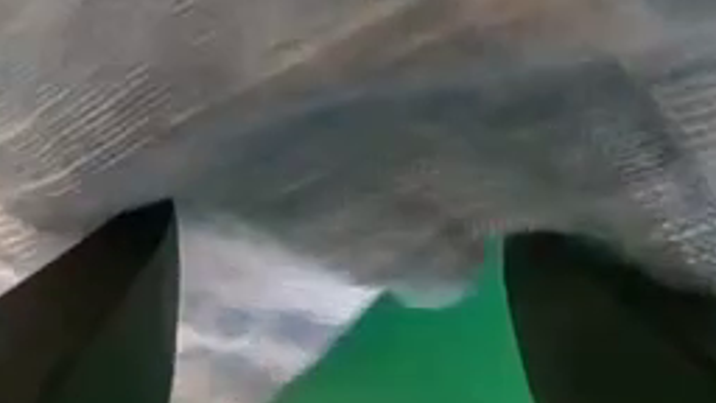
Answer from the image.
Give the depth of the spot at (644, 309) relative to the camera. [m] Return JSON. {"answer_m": 0.081}
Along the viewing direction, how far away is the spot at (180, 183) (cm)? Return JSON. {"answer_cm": 9.9}
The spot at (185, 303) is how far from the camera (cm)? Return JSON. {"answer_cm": 11.4}
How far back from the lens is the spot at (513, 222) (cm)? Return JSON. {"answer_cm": 9.7}
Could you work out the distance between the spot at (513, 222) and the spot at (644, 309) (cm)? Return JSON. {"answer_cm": 1.9}
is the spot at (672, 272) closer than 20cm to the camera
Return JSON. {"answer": true}
